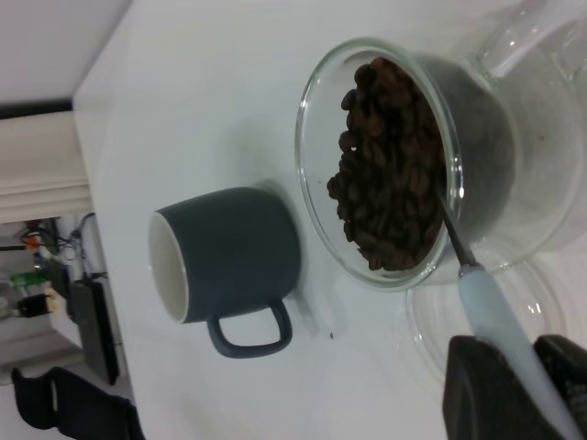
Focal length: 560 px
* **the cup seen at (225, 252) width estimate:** 10.8 cm
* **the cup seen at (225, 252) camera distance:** 36.3 cm
